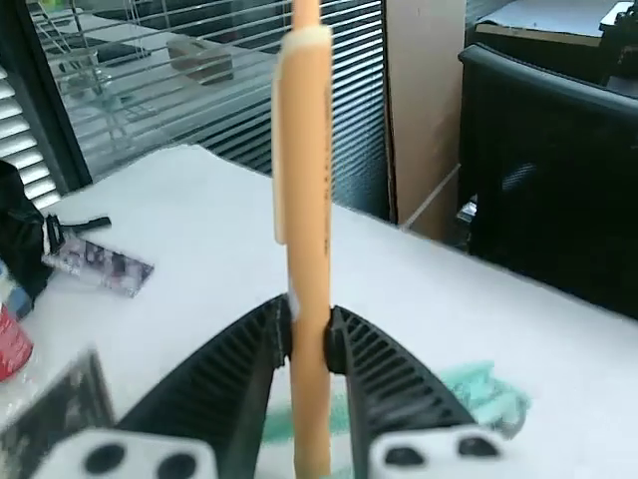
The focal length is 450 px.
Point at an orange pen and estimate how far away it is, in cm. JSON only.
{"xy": [302, 82], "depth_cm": 10.8}
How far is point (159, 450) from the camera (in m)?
0.075
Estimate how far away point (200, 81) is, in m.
0.768
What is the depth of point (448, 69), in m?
1.160
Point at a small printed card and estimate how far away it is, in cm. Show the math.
Position in the image: (98, 264)
Opposite edges: (58, 249), (144, 282)
Size in pixels = sqrt((144 - 58)^2 + (282 - 249)^2) = 92 px
Actual size ≈ 9.8 cm
Distance from the camera = focal length * actual size / size in pixels = 450 * 9.8 / 92 = 47.9 cm
